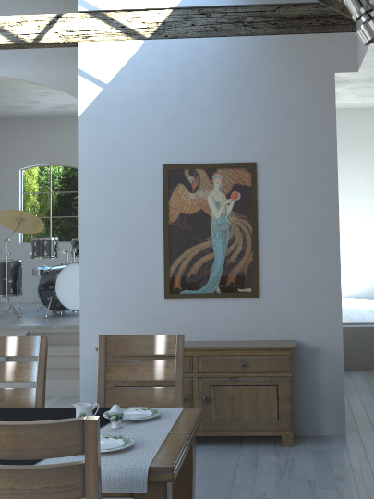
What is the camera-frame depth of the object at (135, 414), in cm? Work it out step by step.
Edge pixels: (103, 413), (160, 414)
Physical span across the line of sight: about 25.0 cm
Span in the image = sqrt((160 - 103)^2 + (414 - 413)^2) = 57 px
Focal length: about 820 px
Distance = focal length * physical span / span in the image = 820 * 25.0 / 57 = 359.6 cm
